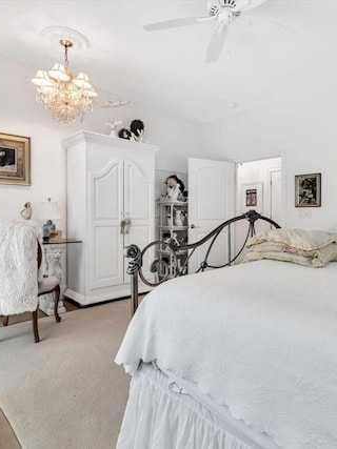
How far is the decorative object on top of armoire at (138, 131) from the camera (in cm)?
421.5
